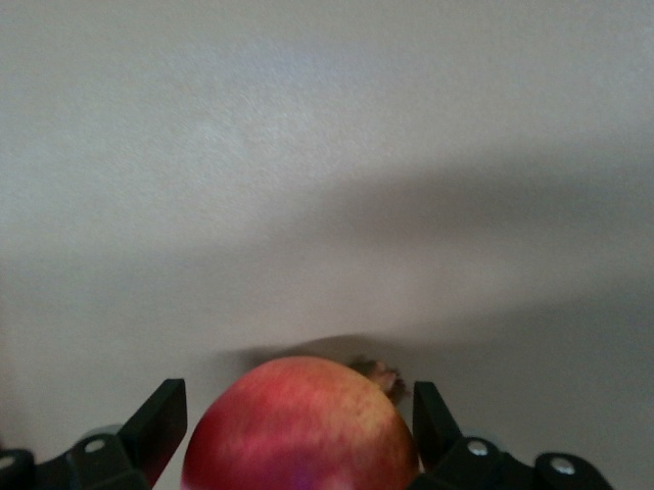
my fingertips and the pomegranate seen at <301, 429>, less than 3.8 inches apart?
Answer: yes
